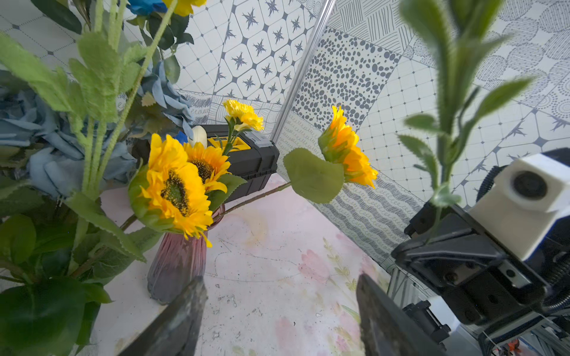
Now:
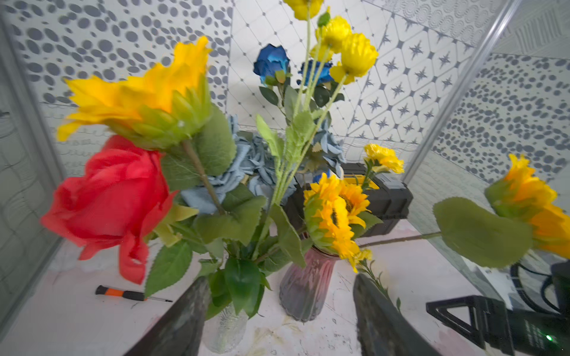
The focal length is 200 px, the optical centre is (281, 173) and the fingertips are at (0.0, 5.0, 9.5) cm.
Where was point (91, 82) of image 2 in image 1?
out of view
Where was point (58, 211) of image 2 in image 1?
out of view
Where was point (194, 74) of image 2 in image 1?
out of view
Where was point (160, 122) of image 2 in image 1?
out of view
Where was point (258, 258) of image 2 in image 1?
[79, 268]
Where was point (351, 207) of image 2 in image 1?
[210, 172]
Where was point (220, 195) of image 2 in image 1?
out of view
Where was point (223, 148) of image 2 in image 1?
out of view
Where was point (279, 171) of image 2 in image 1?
[84, 137]
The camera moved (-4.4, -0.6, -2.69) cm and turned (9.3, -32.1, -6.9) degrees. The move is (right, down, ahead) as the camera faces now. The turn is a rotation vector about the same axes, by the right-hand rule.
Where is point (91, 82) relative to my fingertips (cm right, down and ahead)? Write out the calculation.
In image 1: out of view, so can't triangulate
Depth by eye ≈ 9.6 cm
Right of the camera ≈ -9.1 cm
Down from the camera ≈ -4.1 cm
Offset = (right, down, depth) − fingertips = (-9.1, -4.1, 9.6) − (0.0, 5.0, 9.5) = (-9.1, -9.1, 0.1) cm
Is that point where the fingertips would close? no
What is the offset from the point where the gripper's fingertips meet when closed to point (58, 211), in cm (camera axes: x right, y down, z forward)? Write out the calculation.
In image 1: out of view, so can't triangulate
Depth by eye ≈ 11.8 cm
Right of the camera = (x − centre x) × depth / focal length = (58 − 281) × 11.8 / 200 = -13.2 cm
Down from the camera = (y − centre y) × depth / focal length = (211 − 173) × 11.8 / 200 = 2.2 cm
Offset = (right, down, depth) − fingertips = (-13.2, 2.2, 11.8) − (0.0, 5.0, 9.5) = (-13.2, -2.8, 2.3) cm
Is that point where the fingertips would close? no
